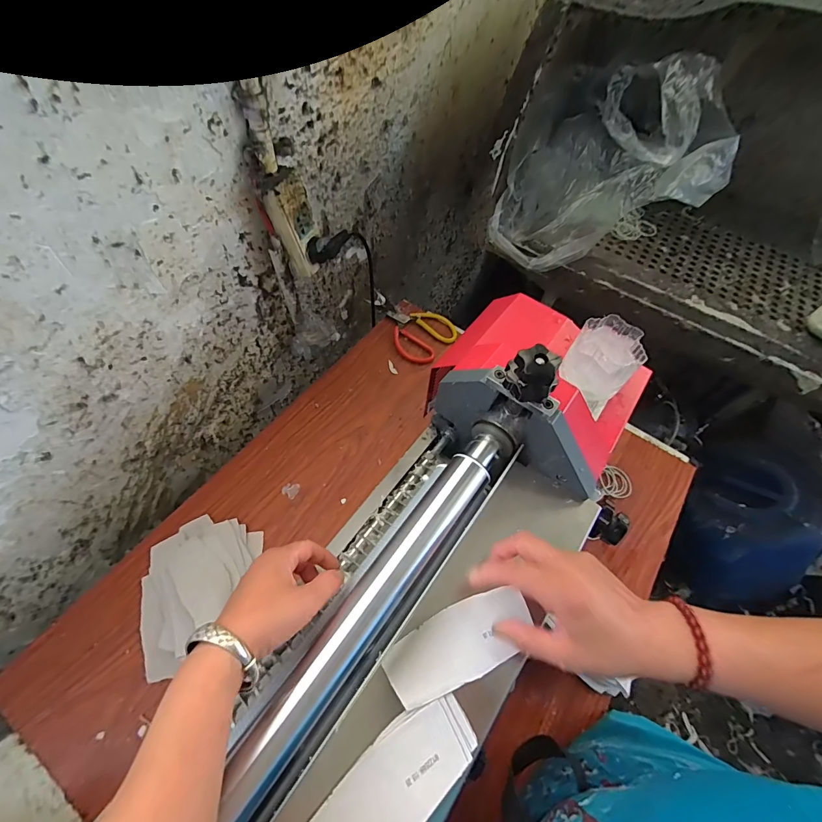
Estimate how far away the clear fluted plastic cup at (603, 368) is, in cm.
46.3
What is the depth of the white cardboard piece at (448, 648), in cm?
34.1
